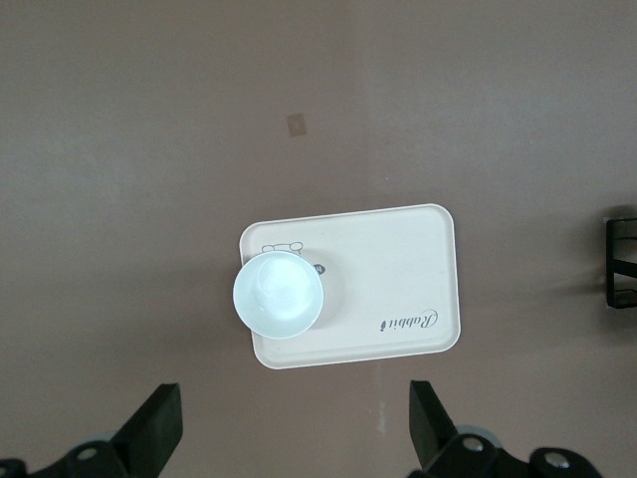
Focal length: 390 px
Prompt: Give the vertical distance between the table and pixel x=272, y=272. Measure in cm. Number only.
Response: 1.6

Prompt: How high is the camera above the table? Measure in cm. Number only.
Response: 55.5

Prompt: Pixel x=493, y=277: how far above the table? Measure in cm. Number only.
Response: 0.0

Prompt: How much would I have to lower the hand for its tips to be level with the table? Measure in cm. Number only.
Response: 39.9

